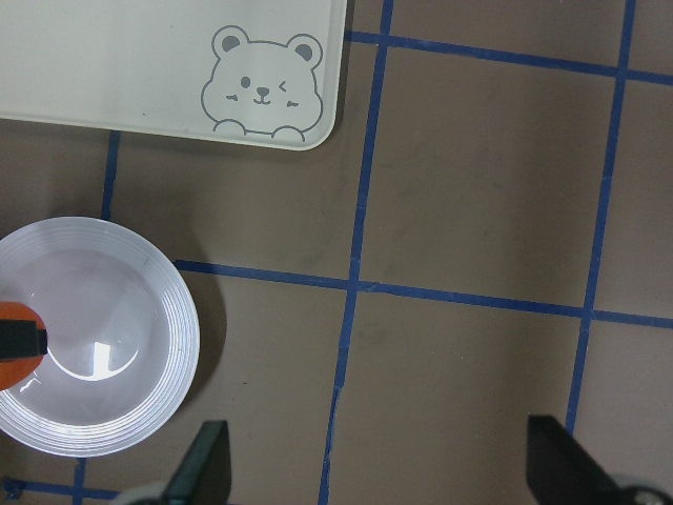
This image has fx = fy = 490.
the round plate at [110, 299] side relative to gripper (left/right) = left
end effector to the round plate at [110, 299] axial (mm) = 312
